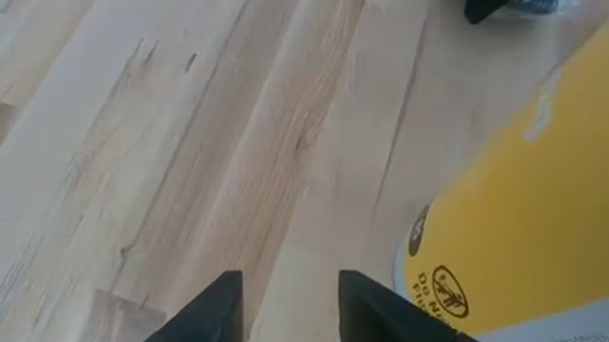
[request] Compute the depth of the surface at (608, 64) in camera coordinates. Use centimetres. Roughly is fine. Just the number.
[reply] 13
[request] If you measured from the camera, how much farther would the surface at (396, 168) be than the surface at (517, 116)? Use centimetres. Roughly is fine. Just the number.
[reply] 12
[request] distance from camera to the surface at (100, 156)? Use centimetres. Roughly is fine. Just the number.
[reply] 27
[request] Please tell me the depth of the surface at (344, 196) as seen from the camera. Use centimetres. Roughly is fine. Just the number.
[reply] 28
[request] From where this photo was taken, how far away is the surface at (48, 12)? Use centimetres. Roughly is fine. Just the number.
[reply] 31
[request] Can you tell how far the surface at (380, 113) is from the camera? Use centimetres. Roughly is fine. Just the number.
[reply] 31
